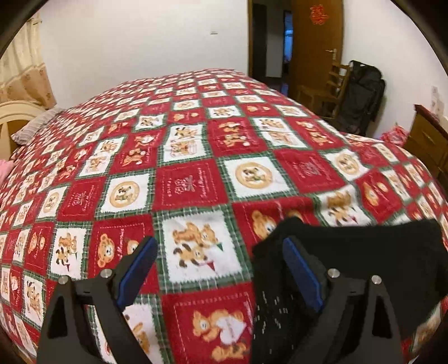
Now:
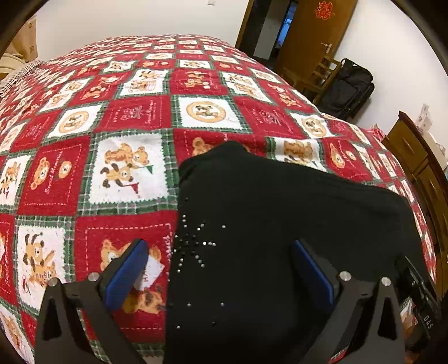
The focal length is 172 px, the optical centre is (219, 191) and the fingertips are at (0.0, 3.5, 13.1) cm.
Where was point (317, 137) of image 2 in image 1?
[352, 177]
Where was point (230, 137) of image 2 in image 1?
[282, 205]
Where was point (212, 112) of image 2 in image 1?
[260, 175]
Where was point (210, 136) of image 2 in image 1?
[266, 207]
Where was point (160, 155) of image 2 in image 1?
[225, 231]
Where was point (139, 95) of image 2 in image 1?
[184, 161]
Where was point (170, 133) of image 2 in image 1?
[230, 209]
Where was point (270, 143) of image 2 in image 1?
[316, 203]
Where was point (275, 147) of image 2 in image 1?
[320, 205]
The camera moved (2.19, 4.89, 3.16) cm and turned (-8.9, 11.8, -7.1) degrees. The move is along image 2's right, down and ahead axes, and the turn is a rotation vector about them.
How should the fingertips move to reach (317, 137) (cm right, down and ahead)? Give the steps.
Same point in image 1: (352, 177)
Lens distortion: too large to triangulate
Depth ≈ 24.2 cm
Right of the camera ≈ 16.5 cm
Down from the camera ≈ -8.9 cm
Offset = (right, down, depth) - fingertips = (16.5, -8.9, 24.2) - (0.0, 3.5, 13.1) = (16.5, -12.4, 11.1) cm
Between the fingers? no
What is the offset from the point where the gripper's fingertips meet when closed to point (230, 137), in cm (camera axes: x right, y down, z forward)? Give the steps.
Same point in image 1: (282, 205)
Lens distortion: too large to triangulate
Depth ≈ 17.0 cm
Right of the camera ≈ 1.1 cm
Down from the camera ≈ -5.5 cm
Offset = (right, down, depth) - fingertips = (1.1, -5.5, 17.0) - (0.0, 3.5, 13.1) = (1.1, -9.0, 3.9) cm
Between the fingers? no
